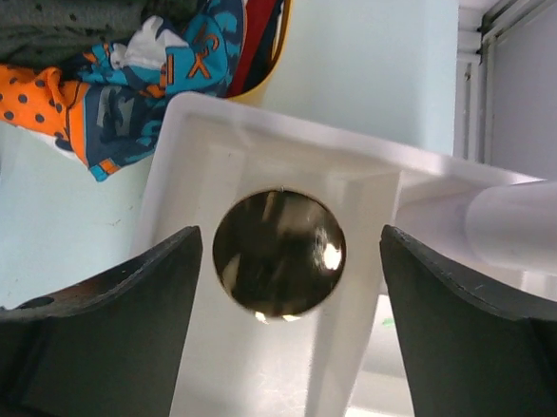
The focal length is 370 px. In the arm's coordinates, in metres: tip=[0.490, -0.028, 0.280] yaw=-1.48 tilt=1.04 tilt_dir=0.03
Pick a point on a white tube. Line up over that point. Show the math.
White tube: at (531, 228)
Spot straight below the gripper: (270, 242)
Offset right in the image: about 0.067 m
Offset up in the image: about -0.001 m
Image right, in the arm's axes = (cos(yaw), sin(yaw)) = (cos(-1.48), sin(-1.48)) = (0.091, -0.996)
Image up, in the arm's axes = (-sin(yaw), cos(yaw)) = (0.996, 0.091)
Move = offset right * image right + offset up * image up = 0.067 * (0.091, -0.996) + (-0.001) * (0.996, 0.091) = (0.005, -0.067) m
New position = tip + move = (0.490, -0.028) + (0.005, -0.067) = (0.495, -0.095) m
Distance to move = sqrt(0.005^2 + (-0.067)^2) = 0.067 m
Lined up before the move (within 0.02 m)? 0.067 >= 0.02, so no
